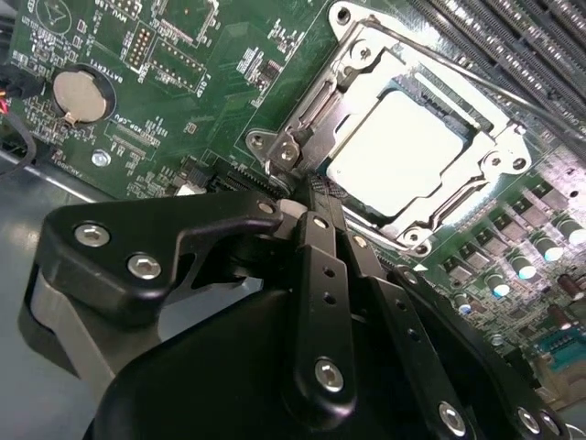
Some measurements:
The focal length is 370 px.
what depth is the surface at <372, 329> at
I need it in m.
0.088
Is the surface at <345, 362> more in the foreground than the surface at <472, 114>?
Yes.
Which one's further back, the surface at <489, 271> or the surface at <112, 152>?
surface at <489, 271>
depth from camera for the surface at <36, 148>
I need it in m.
0.150
Find the distance between the surface at <84, 27> and the camera. I need it in m.
0.130
If I drew a straight line from the surface at <489, 271> to the surface at <345, 362>, how long would it be, in m?
0.146
Can you estimate how far the surface at <112, 152> is from the surface at <36, 148>, in m?
0.029
